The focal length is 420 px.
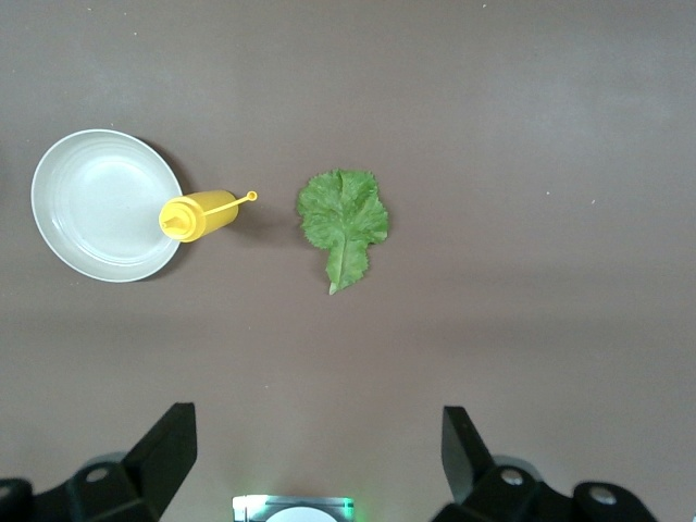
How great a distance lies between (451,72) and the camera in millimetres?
530

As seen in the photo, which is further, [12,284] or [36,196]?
[12,284]

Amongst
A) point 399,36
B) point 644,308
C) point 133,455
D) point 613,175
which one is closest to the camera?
point 133,455

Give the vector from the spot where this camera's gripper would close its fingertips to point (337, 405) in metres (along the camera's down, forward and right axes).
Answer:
(0.156, 0.474, -0.009)

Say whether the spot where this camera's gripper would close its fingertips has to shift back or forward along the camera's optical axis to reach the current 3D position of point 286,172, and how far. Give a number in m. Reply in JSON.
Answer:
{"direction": "forward", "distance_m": 0.395}

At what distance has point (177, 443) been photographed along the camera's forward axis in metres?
0.135

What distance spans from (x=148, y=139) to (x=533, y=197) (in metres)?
0.517

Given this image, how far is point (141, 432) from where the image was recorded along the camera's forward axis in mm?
649

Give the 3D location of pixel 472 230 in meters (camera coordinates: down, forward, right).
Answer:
(-0.045, 0.577, 0.167)

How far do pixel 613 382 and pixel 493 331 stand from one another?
208 millimetres

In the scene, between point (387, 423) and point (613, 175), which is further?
point (387, 423)

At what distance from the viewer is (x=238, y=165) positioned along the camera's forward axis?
21.90 inches

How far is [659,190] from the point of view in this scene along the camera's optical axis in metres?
0.565

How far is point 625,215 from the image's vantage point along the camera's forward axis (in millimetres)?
573

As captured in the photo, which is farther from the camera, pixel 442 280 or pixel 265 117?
pixel 442 280

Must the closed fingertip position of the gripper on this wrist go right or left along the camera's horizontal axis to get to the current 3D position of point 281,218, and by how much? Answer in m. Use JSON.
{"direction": "left", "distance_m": 0.084}

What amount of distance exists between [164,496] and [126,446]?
0.644 metres

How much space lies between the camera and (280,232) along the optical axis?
1.894 feet

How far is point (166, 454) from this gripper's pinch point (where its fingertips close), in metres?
0.058

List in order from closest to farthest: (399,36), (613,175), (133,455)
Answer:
(133,455)
(399,36)
(613,175)

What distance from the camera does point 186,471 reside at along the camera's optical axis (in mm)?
143

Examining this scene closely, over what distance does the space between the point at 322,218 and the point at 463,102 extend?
235 millimetres

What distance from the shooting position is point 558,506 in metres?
0.100

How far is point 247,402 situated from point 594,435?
0.541 metres

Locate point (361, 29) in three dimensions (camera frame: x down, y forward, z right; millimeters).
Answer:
(-289, 518, 13)

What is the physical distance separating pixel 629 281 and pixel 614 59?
29.8 cm

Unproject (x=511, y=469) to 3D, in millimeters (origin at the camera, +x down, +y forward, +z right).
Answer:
(52, 105, 40)
